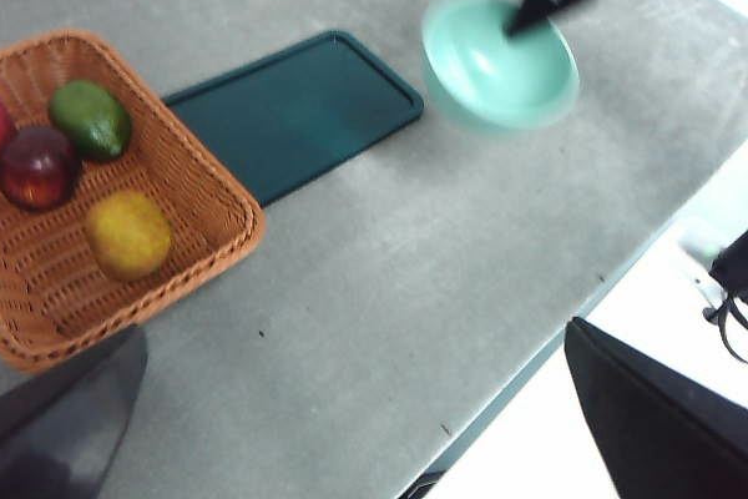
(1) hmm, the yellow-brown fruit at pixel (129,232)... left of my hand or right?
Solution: To grasp the yellow-brown fruit at pixel (129,232), the jaws have to slide left.
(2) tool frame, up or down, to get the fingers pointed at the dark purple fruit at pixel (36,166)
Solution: For pointing at the dark purple fruit at pixel (36,166), the required vertical shift in the end effector's frame is down.
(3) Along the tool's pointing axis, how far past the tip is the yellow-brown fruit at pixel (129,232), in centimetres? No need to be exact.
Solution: To be level with the yellow-brown fruit at pixel (129,232), the gripper must still advance 28 cm.
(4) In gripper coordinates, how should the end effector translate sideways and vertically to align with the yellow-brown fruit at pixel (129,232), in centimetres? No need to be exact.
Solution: The in-plane displacement from the gripper axis to the yellow-brown fruit at pixel (129,232) amounts to 17 cm to the left and 10 cm down.
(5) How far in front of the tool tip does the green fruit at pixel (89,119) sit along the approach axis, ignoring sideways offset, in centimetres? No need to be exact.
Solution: Only counting the approach direction, the green fruit at pixel (89,119) is forward of the fingertip plane by 36 cm.
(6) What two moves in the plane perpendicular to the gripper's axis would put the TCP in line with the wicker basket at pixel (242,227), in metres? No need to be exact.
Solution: The in-plane displacement from the gripper axis to the wicker basket at pixel (242,227) amounts to 0.09 m to the left and 0.10 m down.
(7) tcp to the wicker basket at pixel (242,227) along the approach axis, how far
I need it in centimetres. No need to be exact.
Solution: Counting only the direction the gripper points, the wicker basket at pixel (242,227) is ahead of the jaw tips by 30 cm.
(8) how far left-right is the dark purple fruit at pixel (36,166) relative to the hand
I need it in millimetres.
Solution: In the left-right direction, the dark purple fruit at pixel (36,166) is displaced from the claw by 246 mm to the left.
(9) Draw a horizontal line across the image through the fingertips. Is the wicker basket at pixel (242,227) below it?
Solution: No.
